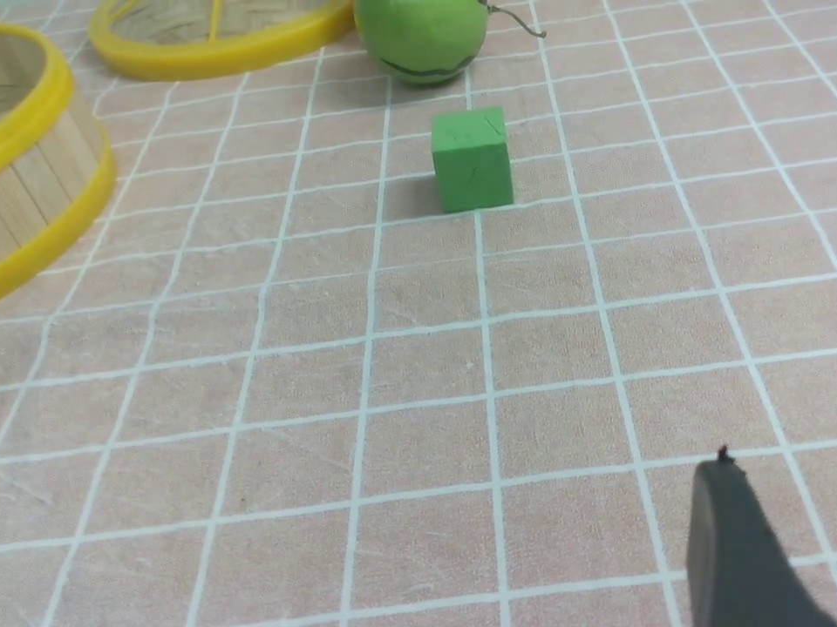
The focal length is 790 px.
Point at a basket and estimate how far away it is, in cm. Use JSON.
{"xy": [164, 40], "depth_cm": 54.3}
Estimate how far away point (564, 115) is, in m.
0.43
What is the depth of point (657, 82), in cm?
44.1
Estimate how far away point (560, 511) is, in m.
0.26
